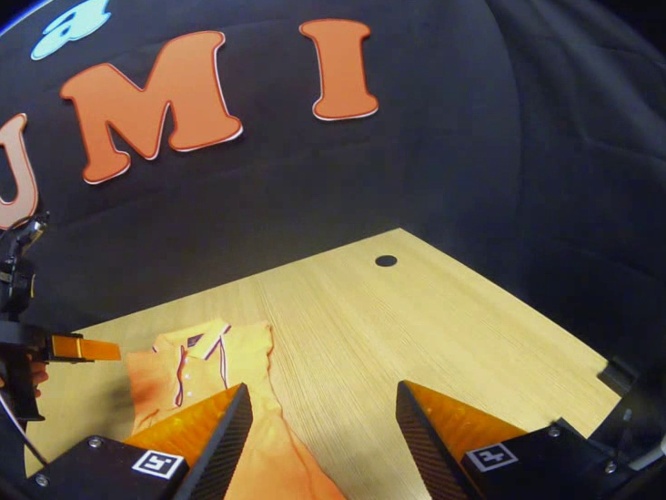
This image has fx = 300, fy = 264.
how far away is the point at (140, 443) from the camera in this shot
It's roughly 67 millimetres from the lens.
Camera distance of the point at (545, 323)?
354 millimetres.
How far off is the point at (538, 260) from whoever took this picture?
I'd estimate 694 millimetres.
camera to the point at (462, 468) distance pls
Close to 60 millimetres.
How far does the camera sit from the point at (501, 147)?
It's about 624 millimetres away.
How far is the point at (545, 323) from the point at (538, 260)?
Looks like 439 millimetres.
